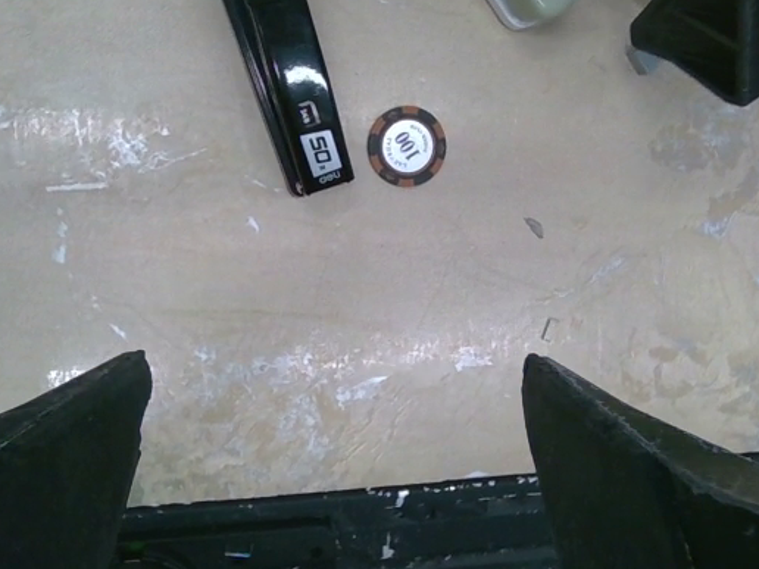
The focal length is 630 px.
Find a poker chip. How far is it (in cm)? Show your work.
Location: (405, 133)
Opposite edges: (406, 106), (406, 187)
Apparent span = 187 - 106 = 81 px
Real span ≈ 4.0 cm
Depth = focal length * real span / apparent span = 630 * 4.0 / 81 = 31.1 cm
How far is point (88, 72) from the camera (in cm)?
28.3
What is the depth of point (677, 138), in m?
0.35
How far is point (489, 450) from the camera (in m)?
0.35
